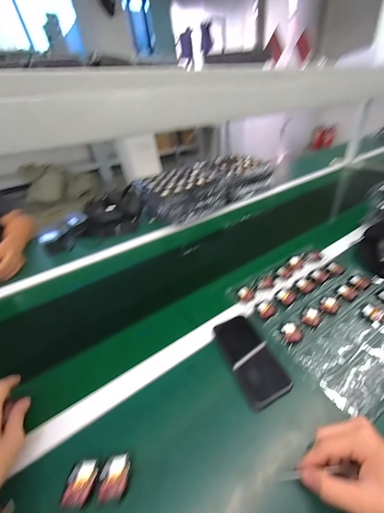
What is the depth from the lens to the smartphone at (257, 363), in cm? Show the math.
Edge pixels: (223, 322), (276, 400)
True size across the view: about 17.0 cm
Size in the image = sqrt((276 - 223)^2 + (400 - 322)^2) = 94 px
Focal length: about 230 px
Distance from the camera = focal length * true size / size in the image = 230 * 17.0 / 94 = 41.6 cm
